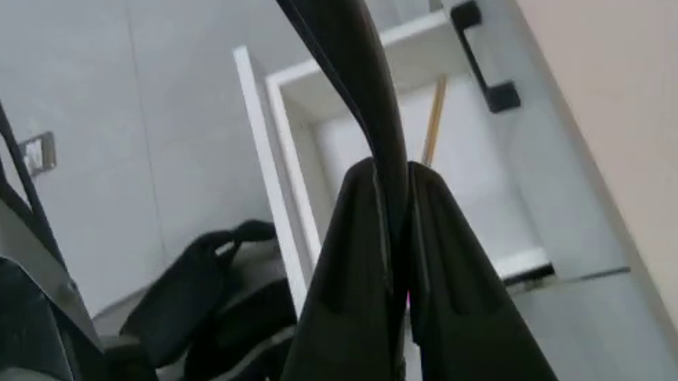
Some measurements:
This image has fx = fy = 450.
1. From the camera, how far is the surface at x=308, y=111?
approximately 2 ft
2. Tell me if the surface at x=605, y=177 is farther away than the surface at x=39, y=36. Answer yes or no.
no
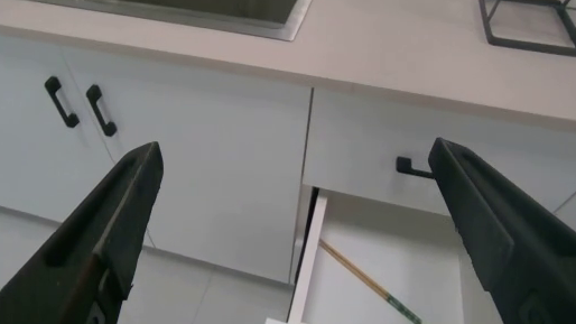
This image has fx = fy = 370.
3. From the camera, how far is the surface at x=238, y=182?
approximately 2 ft
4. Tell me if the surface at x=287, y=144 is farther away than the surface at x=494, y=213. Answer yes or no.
yes
